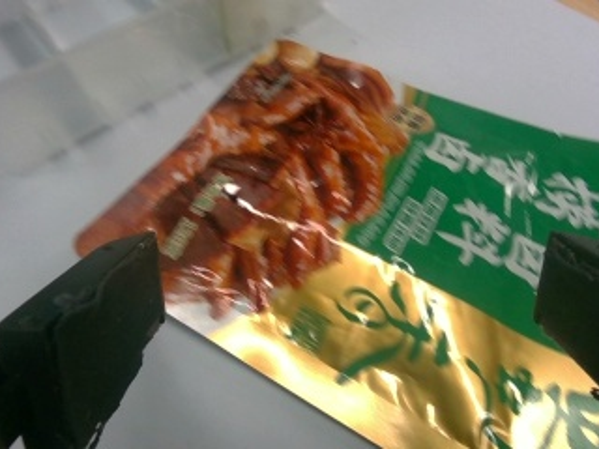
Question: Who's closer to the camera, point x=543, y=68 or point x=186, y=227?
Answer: Of the two, point x=543, y=68 and point x=186, y=227, the one nearest the camera is point x=186, y=227.

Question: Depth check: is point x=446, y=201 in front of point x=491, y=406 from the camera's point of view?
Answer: no

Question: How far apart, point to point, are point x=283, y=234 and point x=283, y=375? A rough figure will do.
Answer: From point x=283, y=234 to point x=283, y=375 it is 5 cm.

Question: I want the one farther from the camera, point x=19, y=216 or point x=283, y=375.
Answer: In terms of distance to the camera, between point x=19, y=216 and point x=283, y=375 the larger belongs to point x=19, y=216.

